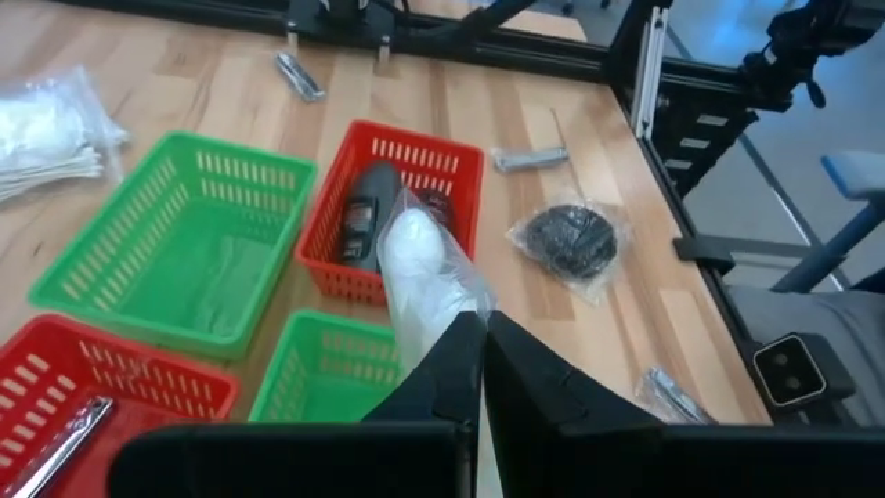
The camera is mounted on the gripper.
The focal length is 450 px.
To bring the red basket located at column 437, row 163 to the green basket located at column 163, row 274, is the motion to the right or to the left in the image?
Left
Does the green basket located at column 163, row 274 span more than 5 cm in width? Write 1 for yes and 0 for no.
1
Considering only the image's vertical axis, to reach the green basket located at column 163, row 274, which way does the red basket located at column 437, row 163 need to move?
Down
